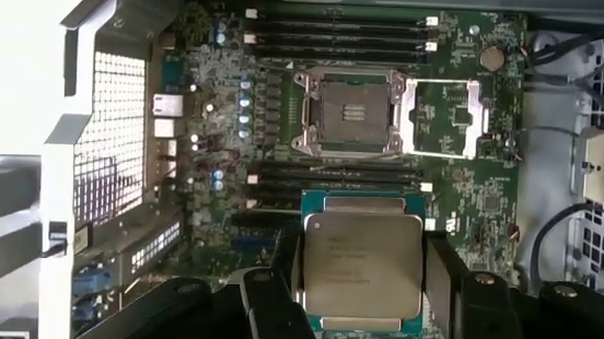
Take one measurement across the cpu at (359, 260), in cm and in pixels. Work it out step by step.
Physical size ≈ 5.0 cm
Edges: (356, 330), (362, 192)
Size in pixels = √((362 - 356)² + (330 - 192)²) = 138 px
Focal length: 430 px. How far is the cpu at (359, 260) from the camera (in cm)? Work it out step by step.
Distance from the camera = focal length · physical size / size in pixels = 430 · 5.0 / 138 = 15.6 cm
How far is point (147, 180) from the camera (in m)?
0.337
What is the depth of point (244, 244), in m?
0.371
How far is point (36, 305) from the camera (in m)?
0.396
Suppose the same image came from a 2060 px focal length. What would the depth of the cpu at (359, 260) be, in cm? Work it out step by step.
Distance from the camera = focal length · physical size / size in pixels = 2060 · 5.0 / 138 = 74.6 cm
